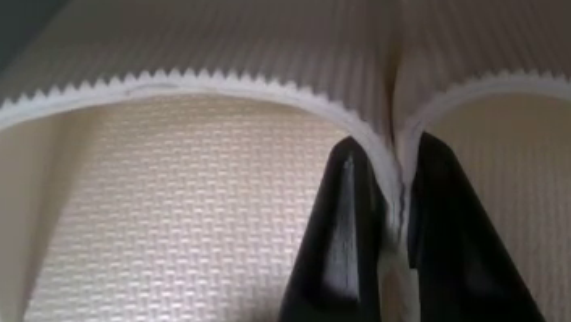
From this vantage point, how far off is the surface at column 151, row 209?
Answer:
5.7 in
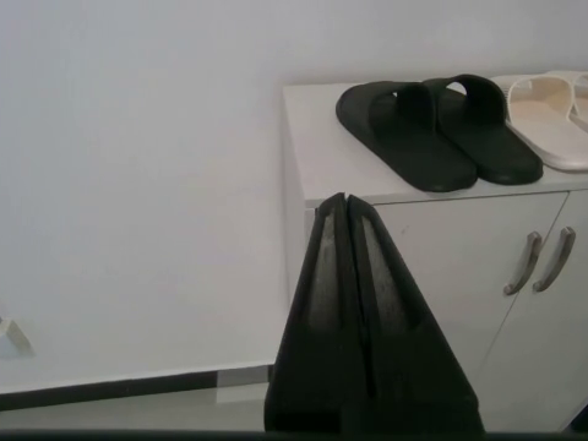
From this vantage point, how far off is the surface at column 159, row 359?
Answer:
38.6 in
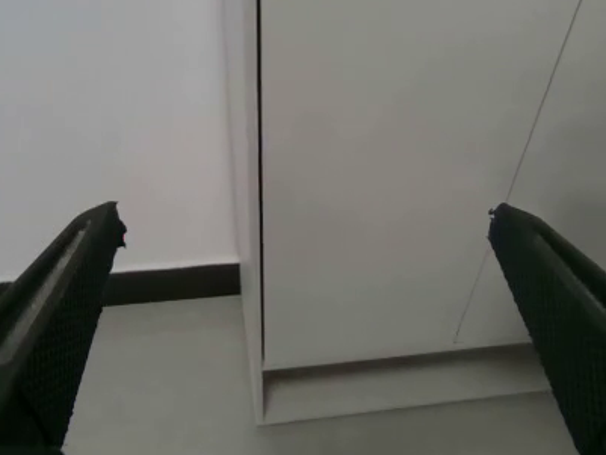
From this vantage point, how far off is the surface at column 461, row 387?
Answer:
31.2 in
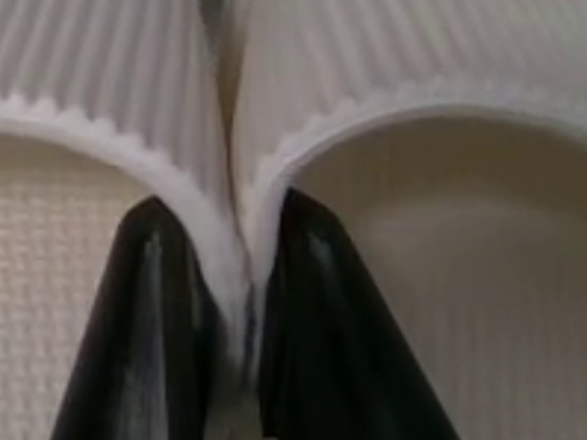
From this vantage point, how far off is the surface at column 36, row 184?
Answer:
5.1 in
